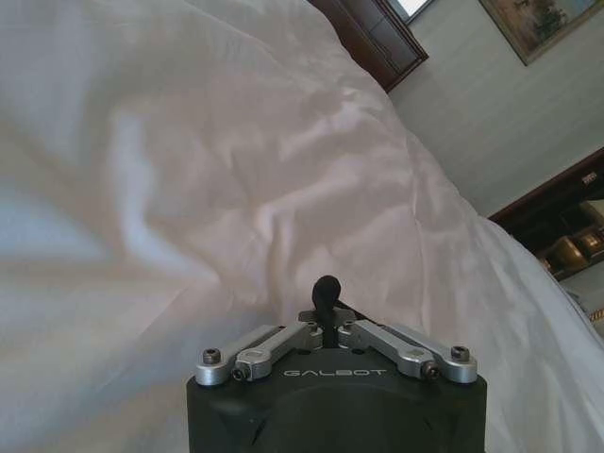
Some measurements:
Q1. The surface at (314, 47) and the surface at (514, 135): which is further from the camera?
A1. The surface at (514, 135).

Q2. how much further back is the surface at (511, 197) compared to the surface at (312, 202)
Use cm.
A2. Roughly 303.9 cm.

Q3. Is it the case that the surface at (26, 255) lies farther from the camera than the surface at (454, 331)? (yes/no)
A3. No.

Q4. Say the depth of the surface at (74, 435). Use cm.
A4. Roughly 10.9 cm.

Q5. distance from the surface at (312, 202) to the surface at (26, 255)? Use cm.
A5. Roughly 22.8 cm.

